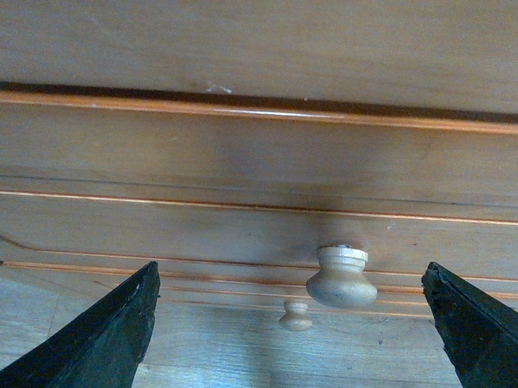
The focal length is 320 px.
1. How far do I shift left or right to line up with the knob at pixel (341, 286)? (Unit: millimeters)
18 millimeters to the right
